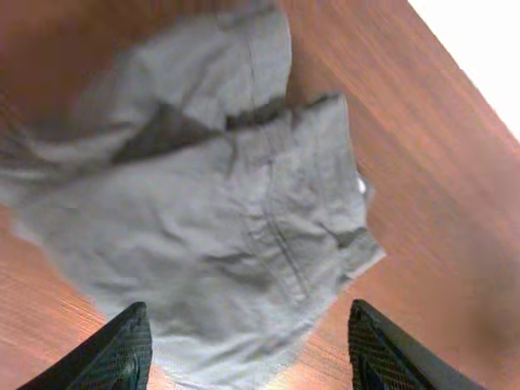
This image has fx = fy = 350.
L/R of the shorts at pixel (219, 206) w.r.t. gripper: left
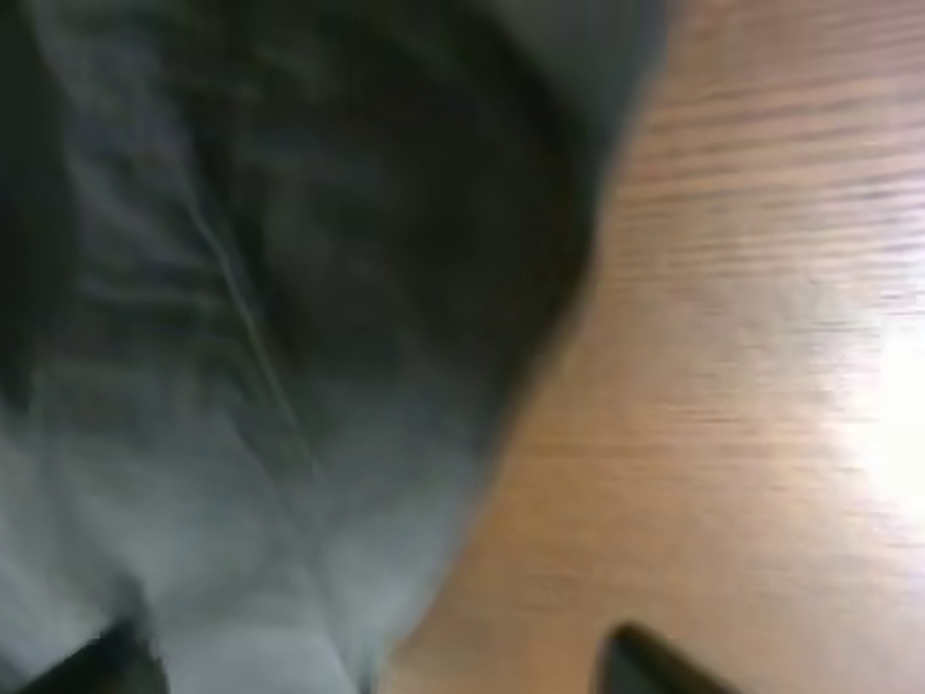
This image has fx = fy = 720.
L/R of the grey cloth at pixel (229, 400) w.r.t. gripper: left
